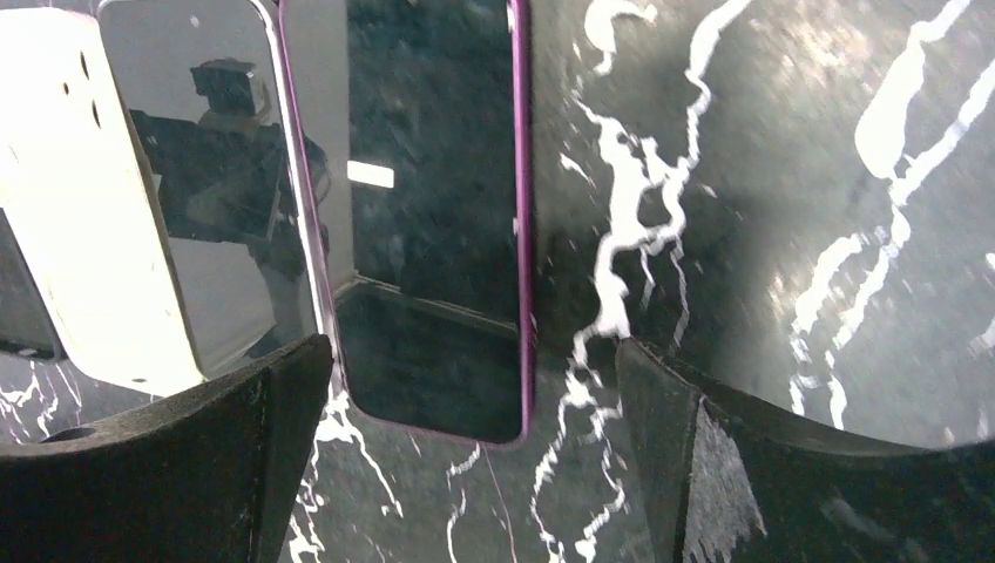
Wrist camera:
Q: Looking at the gripper, is the phone case at 74,196 off to its left or its right?
A: left
Q: Looking at the gripper, is the purple phone at 426,216 off to its left or its right?
A: left
Q: how much further does the gripper need to advance to be level with the purple phone at 426,216
I need it in cm. A rough figure will do. Just the number.
A: 4
Q: Approach-axis distance from fingertips to the phone case at 74,196, please. I need it in cm. A rough figure will do. Just the number.
A: 8
